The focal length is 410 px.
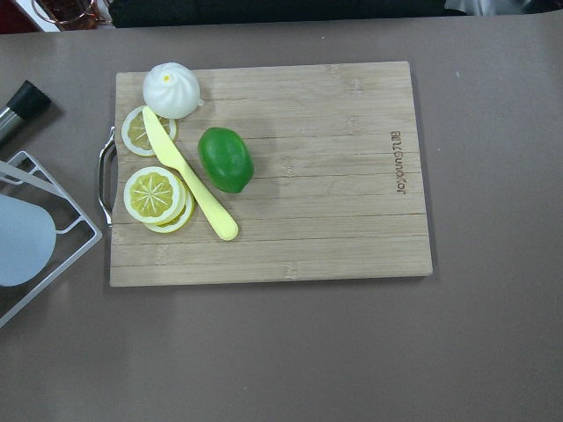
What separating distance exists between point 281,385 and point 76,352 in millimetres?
215

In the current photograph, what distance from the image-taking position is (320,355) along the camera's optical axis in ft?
1.370

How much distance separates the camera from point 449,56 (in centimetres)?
47.9

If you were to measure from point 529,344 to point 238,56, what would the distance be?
445 mm

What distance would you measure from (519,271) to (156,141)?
409 mm

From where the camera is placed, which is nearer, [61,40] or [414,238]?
[414,238]

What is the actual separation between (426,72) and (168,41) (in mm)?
306

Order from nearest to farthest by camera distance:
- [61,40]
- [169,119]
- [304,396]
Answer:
1. [304,396]
2. [169,119]
3. [61,40]

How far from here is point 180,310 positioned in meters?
0.429

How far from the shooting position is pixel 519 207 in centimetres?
44.4

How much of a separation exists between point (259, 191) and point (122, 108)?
0.182 m

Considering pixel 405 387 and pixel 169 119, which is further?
pixel 169 119

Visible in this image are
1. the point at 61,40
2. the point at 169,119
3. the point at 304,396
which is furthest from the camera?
the point at 61,40

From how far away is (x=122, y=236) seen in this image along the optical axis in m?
0.429

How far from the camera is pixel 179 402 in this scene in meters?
0.412

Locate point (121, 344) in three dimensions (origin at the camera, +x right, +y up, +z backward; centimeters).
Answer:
(-16.6, -13.6, -42.4)

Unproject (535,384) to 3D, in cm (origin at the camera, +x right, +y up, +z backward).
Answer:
(25.5, -17.2, -40.9)

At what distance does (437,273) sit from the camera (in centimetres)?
43.2

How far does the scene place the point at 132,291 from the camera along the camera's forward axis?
43.4 centimetres

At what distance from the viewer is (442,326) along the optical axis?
1.384ft

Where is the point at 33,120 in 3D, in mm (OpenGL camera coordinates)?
(-287, 107, -472)

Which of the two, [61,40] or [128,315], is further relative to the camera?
[61,40]

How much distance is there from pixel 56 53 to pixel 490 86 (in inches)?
20.16
